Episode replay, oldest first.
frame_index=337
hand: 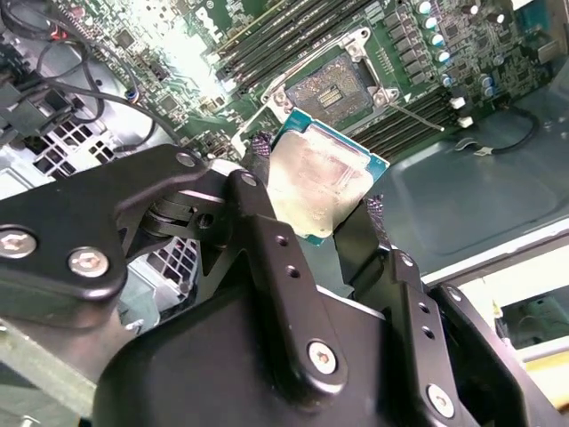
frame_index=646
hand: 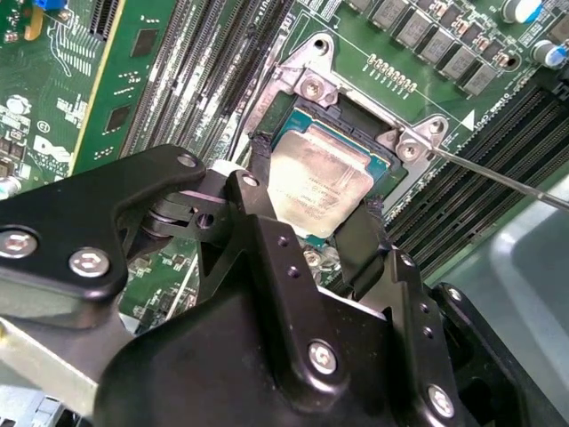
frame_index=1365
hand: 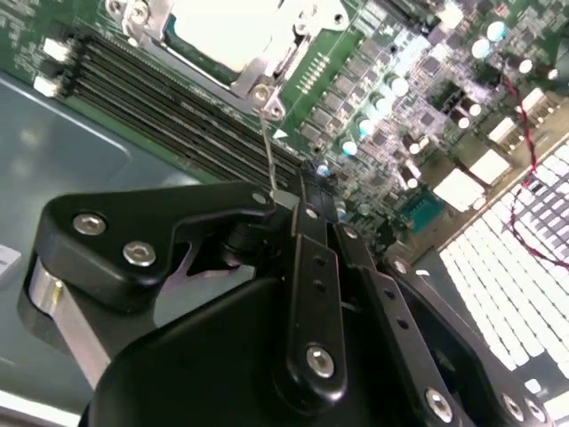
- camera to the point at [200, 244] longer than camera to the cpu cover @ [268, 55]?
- Nope.
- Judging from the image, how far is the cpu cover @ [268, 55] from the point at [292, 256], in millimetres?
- 124 mm.
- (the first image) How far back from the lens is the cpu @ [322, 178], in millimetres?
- 142 mm.
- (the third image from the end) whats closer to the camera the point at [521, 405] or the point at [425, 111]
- The point at [521, 405].
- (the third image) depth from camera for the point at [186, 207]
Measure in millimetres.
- 91 mm.
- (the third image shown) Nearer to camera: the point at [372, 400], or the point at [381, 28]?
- The point at [372, 400].
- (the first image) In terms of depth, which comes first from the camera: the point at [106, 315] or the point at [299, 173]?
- The point at [106, 315].
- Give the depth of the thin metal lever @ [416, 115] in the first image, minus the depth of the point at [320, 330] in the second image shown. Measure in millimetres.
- 240 mm.
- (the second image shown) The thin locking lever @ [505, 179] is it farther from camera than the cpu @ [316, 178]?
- Nope.
